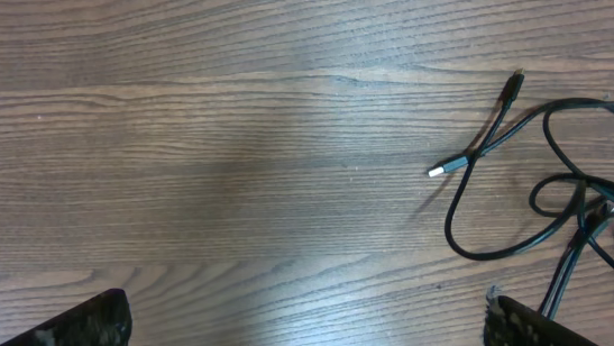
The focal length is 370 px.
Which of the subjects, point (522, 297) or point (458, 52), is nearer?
point (458, 52)

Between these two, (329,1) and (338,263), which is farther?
(338,263)

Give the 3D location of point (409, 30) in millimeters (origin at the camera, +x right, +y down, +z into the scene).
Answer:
(84, -116, 300)

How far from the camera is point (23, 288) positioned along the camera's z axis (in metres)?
0.335

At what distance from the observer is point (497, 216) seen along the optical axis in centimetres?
32.4

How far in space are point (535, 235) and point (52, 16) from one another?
45.6cm

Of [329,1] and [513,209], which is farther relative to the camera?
[513,209]

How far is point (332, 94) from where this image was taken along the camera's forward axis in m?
0.308

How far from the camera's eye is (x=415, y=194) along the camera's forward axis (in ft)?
1.054

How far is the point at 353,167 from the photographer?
0.318 meters

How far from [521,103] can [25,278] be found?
47.0cm

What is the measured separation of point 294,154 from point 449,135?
13.4 centimetres

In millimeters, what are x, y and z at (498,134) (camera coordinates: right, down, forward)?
(166, -33, 313)

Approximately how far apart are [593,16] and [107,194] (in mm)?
439

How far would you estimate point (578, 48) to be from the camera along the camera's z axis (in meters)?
0.302

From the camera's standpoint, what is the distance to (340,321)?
0.340 meters

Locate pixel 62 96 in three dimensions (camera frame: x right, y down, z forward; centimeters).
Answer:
(-20.6, -6.5, 30.9)

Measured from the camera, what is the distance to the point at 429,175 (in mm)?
317

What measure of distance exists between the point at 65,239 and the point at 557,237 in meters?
0.447

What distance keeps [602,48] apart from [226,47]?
0.314 meters

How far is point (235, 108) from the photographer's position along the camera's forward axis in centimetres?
31.0
